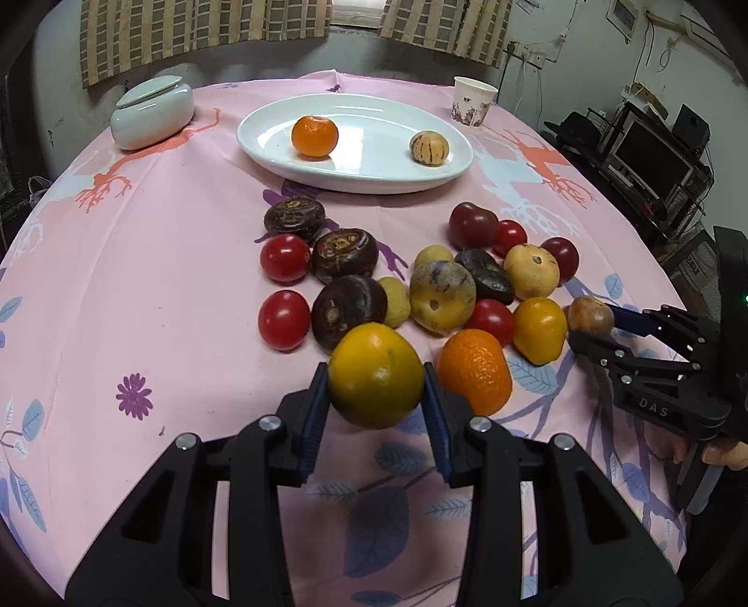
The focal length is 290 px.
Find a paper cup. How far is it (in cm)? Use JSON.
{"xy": [471, 101], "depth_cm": 35.0}
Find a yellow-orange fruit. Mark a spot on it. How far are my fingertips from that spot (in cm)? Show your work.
Where the fingertips would meet: at (373, 371), depth ≈ 13.1 cm
Yellow-orange fruit: at (376, 376), depth ≈ 9.7 cm
Ahead = object depth - fingertip depth = 9.7 - 13.1 = -3.4 cm
Right of the fingertips ≈ 0.1 cm
Down from the fingertips ≈ -0.7 cm
Total distance = sqrt(ahead^2 + right^2 + down^2) = sqrt((-3.4)^2 + 0.1^2 + (-0.7)^2) = 3.5 cm
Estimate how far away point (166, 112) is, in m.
0.25
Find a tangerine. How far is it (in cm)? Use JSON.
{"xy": [315, 136], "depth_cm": 23.2}
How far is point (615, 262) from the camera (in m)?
0.25
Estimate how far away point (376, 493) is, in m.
0.11
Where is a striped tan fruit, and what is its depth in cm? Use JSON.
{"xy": [429, 147], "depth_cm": 26.0}
